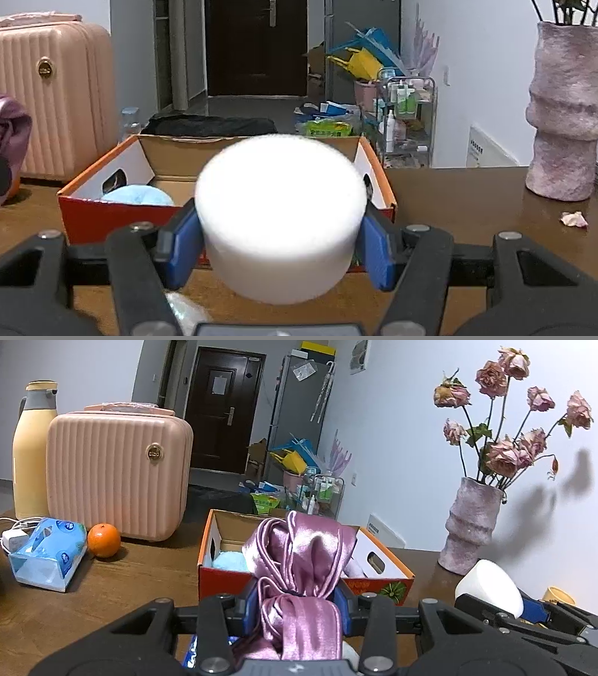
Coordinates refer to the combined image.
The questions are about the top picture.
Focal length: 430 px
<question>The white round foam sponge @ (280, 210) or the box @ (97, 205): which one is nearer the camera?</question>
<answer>It's the white round foam sponge.</answer>
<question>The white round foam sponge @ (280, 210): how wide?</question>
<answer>It's about 50 mm across.</answer>
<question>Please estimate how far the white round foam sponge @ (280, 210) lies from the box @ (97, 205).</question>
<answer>They're about 317 mm apart.</answer>
